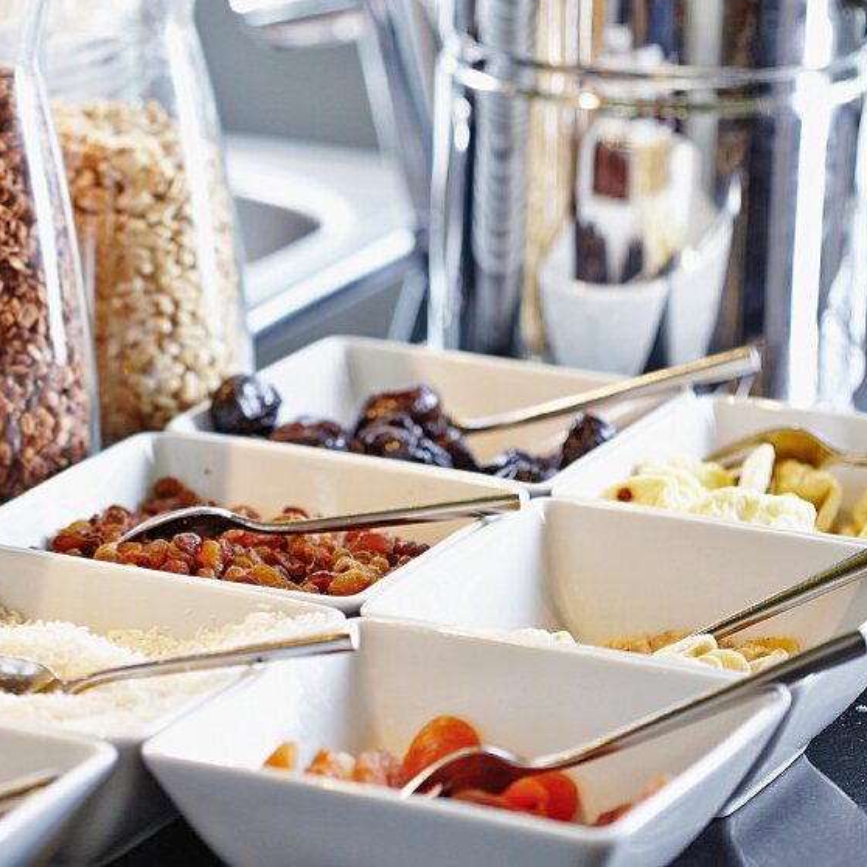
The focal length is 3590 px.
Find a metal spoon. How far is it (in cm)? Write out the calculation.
Position in the image: (623, 735)
Endpoints: (404, 794), (863, 650)
Span in the image = √((863 − 404)² + (794 − 650)²) = 481 px
Actual span ≈ 14.4 cm
Distance = focal length × actual span / span in the image = 3590 × 14.4 / 481 = 107.5 cm
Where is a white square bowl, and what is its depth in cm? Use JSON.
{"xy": [238, 485], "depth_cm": 134.7}
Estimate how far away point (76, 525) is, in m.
1.280
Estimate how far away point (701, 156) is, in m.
1.507
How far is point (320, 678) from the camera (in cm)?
114.1
